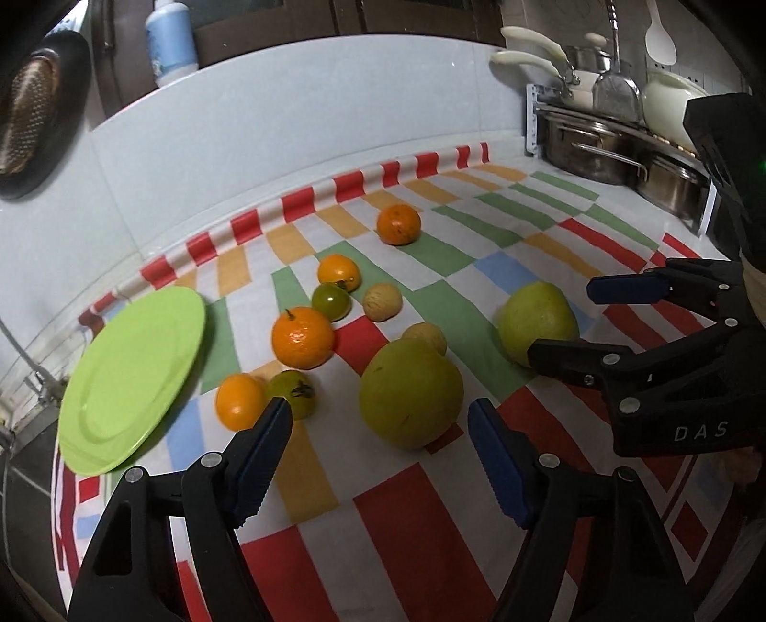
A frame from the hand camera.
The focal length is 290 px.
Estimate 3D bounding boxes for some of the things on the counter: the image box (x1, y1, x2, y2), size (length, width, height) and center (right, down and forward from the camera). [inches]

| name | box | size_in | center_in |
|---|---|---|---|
| large green fruit | [359, 339, 463, 449] | [1.5, 1.5, 1.9] | [0.5, 1.8, 5.0] |

